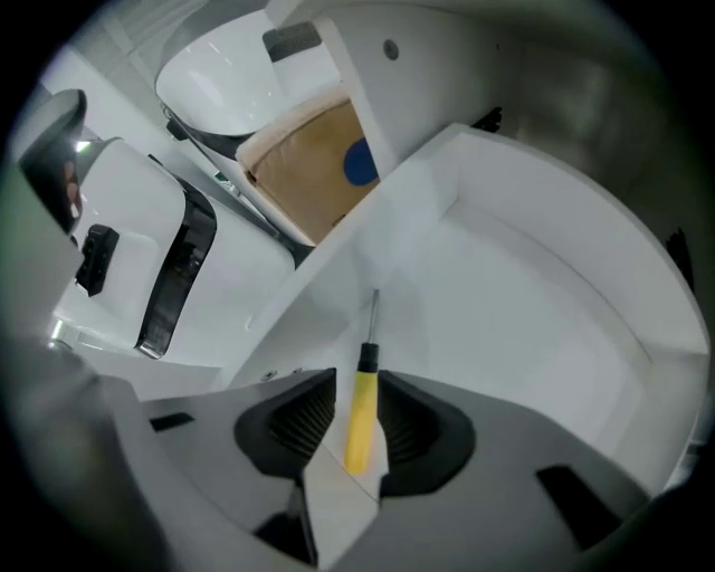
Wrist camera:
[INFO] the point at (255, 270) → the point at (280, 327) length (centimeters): 49.6
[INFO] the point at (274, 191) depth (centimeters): 17.0
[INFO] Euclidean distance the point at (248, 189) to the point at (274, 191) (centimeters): 41.2
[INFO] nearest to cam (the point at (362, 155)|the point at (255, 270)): point at (362, 155)
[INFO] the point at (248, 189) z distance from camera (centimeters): 43.2
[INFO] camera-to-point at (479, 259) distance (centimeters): 13.3
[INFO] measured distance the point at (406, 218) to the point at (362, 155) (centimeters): 14.7
